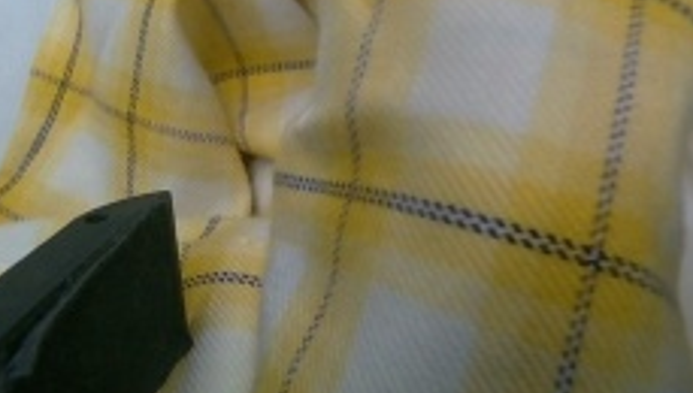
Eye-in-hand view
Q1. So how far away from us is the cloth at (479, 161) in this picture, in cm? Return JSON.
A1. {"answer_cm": 6}

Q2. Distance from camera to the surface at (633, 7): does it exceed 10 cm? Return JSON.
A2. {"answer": false}

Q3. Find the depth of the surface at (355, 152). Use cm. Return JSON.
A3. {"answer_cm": 7}

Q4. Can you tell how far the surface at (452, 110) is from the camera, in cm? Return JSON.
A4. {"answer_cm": 6}

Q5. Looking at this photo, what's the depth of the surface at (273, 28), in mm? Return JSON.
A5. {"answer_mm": 135}

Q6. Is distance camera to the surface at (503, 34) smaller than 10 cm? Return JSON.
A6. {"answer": true}

